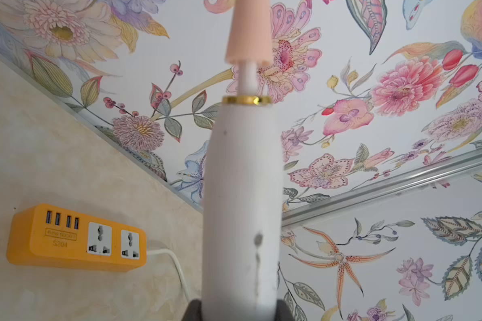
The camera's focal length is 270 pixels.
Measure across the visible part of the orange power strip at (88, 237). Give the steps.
Real size: about 15.7 cm
Endpoints: (10, 232), (146, 242)
Size in pixels = sqrt((146 - 10)^2 + (242 - 232)^2) = 136 px
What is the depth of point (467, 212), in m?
0.65
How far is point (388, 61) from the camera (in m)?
0.43
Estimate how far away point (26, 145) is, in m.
0.30
